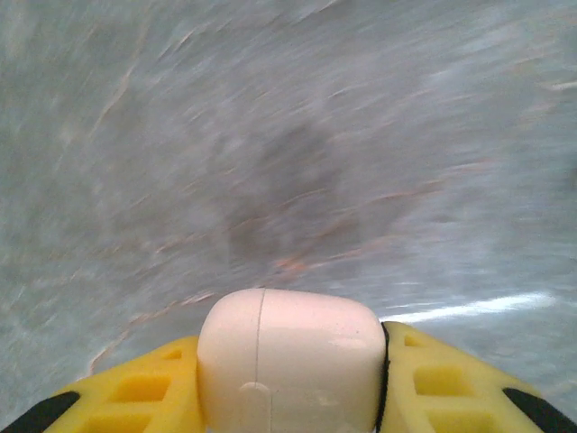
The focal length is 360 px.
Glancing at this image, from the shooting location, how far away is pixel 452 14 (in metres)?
0.132

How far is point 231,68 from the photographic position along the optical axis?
138mm

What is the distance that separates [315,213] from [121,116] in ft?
0.290

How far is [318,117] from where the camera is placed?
14.0cm

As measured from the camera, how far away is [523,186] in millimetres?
142

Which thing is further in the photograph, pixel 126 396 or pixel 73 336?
pixel 73 336

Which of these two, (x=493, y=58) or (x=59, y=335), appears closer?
(x=493, y=58)

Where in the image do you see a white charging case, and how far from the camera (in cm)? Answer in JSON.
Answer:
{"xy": [288, 356], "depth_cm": 7.3}

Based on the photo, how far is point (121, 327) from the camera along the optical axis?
0.523ft

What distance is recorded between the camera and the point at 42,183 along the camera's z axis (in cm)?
14.9

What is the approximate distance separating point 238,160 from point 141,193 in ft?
0.142

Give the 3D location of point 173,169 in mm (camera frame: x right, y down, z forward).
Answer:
(-46, -20, 146)

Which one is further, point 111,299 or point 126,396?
point 111,299

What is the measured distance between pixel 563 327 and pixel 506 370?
0.100 feet

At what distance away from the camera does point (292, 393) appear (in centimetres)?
7.3

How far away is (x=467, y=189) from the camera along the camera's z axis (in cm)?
14.3

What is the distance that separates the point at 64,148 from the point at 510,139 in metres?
0.181

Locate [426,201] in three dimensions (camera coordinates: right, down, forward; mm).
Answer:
(58, -6, 145)
